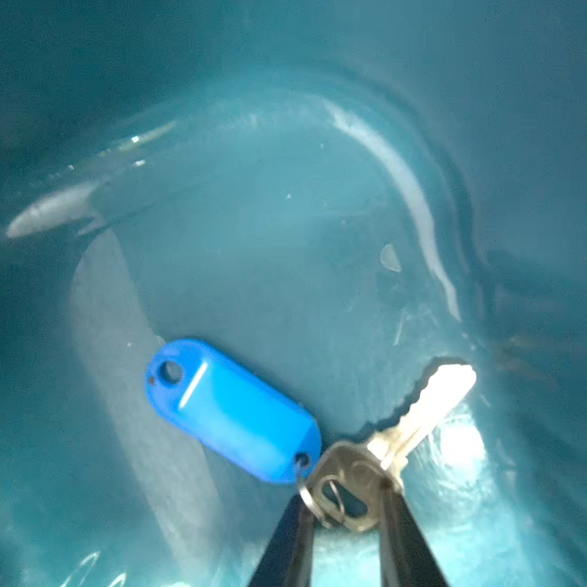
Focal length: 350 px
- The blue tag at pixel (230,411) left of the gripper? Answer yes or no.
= Yes
